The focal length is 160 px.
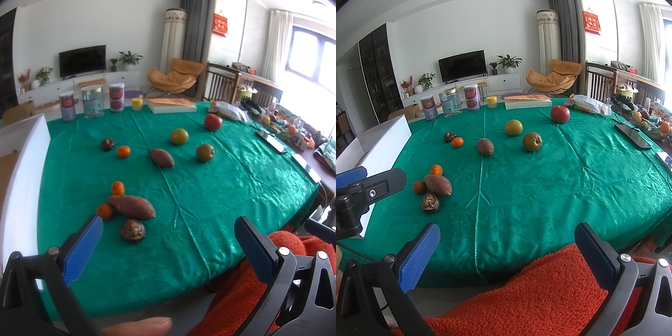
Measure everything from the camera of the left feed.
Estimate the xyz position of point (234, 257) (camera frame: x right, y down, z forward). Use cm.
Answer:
(11.8, 15.7, 23.3)

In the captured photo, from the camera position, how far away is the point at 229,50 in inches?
85.11

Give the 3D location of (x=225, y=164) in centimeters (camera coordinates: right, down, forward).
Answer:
(16.1, -1.1, 43.1)

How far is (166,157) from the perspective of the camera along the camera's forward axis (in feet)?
1.22

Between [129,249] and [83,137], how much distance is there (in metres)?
0.40

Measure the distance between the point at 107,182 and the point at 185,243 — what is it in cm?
21.3

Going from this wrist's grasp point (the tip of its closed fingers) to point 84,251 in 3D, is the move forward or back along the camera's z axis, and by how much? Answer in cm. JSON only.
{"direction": "back", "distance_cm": 4.9}

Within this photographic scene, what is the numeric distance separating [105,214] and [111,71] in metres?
3.00

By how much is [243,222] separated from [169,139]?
42.6 centimetres

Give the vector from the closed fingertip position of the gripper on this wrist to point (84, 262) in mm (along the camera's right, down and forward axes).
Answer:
(-52, 21, -53)

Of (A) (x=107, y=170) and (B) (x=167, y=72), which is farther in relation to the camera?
(B) (x=167, y=72)

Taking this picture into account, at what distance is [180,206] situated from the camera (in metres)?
0.31

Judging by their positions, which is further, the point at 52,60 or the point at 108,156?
the point at 52,60

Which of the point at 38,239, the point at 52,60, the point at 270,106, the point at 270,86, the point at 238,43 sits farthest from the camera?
the point at 270,86

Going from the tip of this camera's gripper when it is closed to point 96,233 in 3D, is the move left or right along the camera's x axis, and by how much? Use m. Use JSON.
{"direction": "left", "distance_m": 0.051}

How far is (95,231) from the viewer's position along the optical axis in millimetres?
99

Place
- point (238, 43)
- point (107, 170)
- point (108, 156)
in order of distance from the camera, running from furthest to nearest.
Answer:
point (238, 43) → point (108, 156) → point (107, 170)

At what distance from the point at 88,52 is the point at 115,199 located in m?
3.01

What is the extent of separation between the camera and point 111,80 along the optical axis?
8.010ft

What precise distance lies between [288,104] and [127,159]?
11.266ft

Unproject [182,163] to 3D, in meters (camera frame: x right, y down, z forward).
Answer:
(0.038, -0.012, 0.415)

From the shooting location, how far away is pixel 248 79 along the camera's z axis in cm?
250.8

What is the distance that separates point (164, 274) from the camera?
20.6cm

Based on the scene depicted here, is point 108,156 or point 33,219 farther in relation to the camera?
point 108,156

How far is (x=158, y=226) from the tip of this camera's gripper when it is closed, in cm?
15.8

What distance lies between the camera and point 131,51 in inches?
91.53

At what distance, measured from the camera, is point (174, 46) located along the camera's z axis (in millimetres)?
2242
